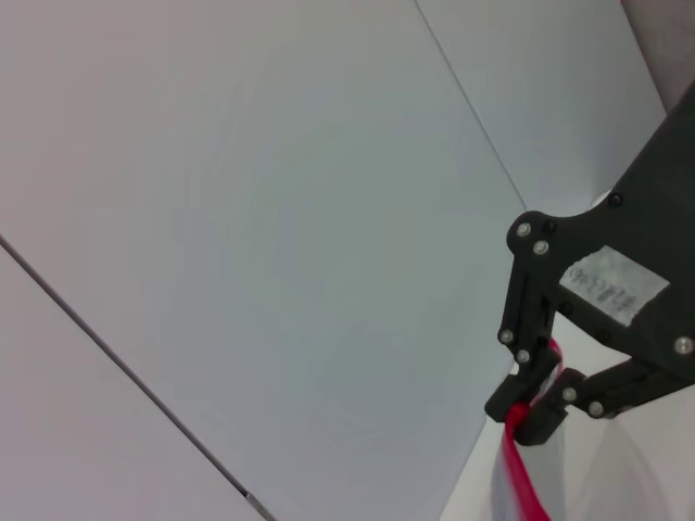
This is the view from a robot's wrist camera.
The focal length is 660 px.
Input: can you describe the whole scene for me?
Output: a black jointed gripper reaches in from the right, with a pinkish-red strip and some clear material at its fingertips. behind it is a big, plain pale surface split by thin dark seams running diagonally. there's a whitish label with handwriting stuck on the gripper.
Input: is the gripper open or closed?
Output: pretty much closed
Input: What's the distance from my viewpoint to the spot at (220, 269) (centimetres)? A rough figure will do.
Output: 41 centimetres
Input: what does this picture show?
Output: a black gripper holding something clear with a pinkish-red edge in front of a plain, pale panelled surface.
